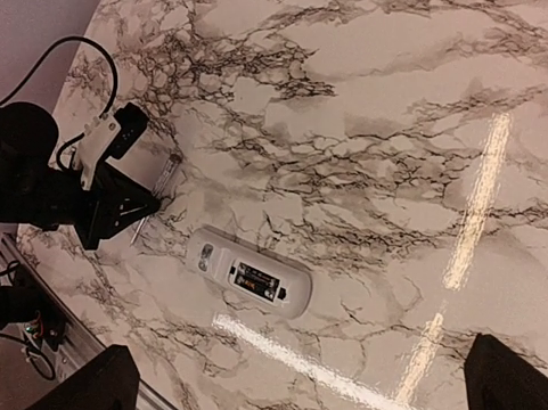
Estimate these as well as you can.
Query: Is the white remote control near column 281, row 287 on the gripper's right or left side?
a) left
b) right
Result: a
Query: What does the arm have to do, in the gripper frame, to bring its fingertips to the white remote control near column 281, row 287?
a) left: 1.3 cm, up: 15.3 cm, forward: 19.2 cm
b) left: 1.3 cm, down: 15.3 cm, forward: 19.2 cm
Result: b
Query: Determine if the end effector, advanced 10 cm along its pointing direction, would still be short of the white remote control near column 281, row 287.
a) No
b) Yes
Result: b
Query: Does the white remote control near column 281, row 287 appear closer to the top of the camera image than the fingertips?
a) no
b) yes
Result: b
